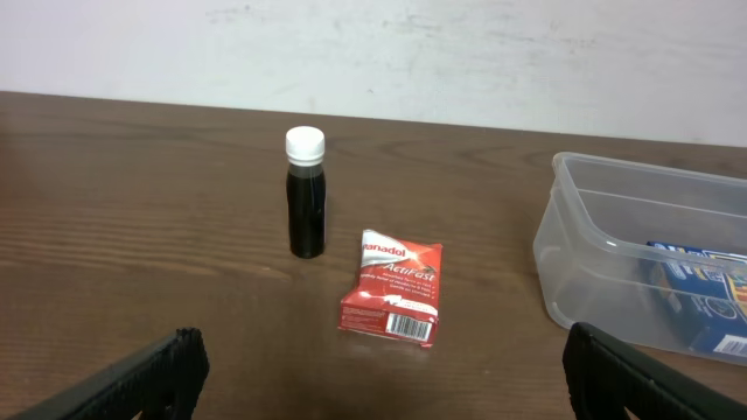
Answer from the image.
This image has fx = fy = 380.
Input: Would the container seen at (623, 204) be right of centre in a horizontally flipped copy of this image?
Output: no
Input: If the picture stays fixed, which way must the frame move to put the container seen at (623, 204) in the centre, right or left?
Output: right
